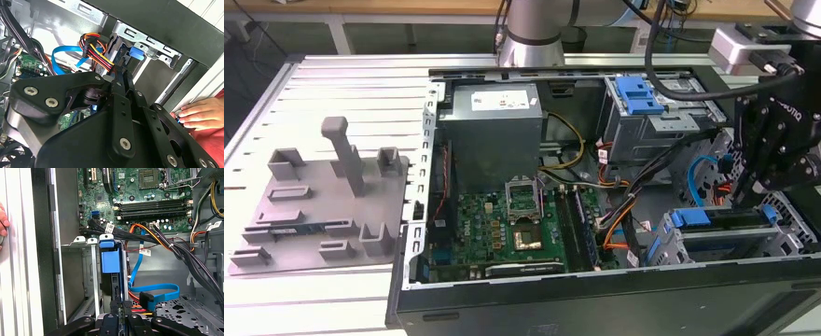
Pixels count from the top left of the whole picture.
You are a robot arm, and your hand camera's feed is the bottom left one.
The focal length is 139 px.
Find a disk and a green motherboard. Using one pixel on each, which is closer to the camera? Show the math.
Disk: pixel (111, 262), depth ≈ 17.3 cm
Green motherboard: pixel (140, 189), depth ≈ 30.2 cm
Depths: 17.3 < 30.2
Closer: disk
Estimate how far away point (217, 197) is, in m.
0.30
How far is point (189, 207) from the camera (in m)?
0.28
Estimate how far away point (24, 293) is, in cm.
36.0
